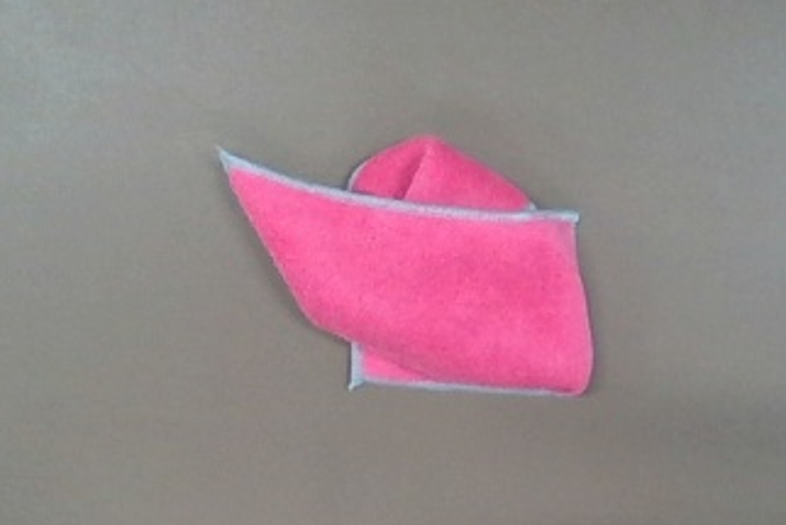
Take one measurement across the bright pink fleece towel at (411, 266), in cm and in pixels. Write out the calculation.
Real size ~ 16.6 cm
Endpoints: (277, 266), (577, 266)
Apparent size = 577 - 277 = 300 px
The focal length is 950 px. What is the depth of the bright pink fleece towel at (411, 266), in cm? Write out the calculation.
Distance from the camera = focal length * real size / apparent size = 950 * 16.6 / 300 = 52.6 cm
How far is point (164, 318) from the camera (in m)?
0.548
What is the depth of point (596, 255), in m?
0.542
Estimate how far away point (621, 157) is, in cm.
53.0
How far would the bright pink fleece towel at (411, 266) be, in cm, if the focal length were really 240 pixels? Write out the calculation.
Distance from the camera = focal length * real size / apparent size = 240 * 16.6 / 300 = 13.3 cm
